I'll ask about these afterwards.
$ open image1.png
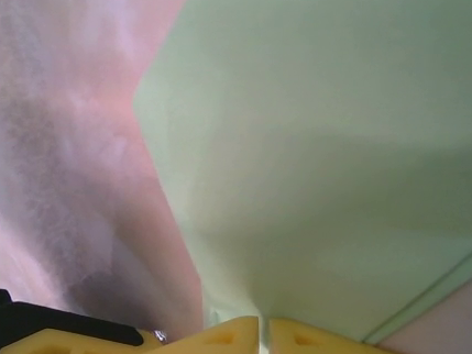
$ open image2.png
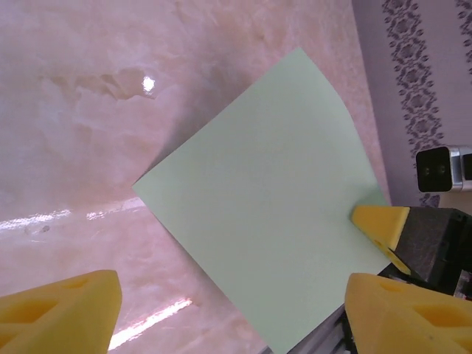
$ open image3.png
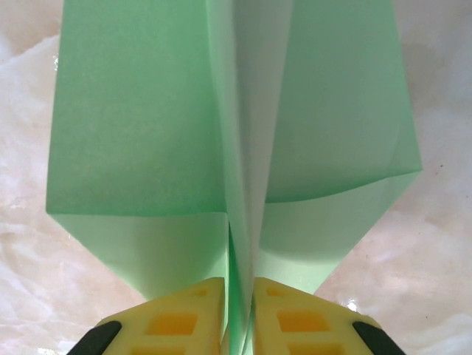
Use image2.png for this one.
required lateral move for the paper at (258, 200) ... right
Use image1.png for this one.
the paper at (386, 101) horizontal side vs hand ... right
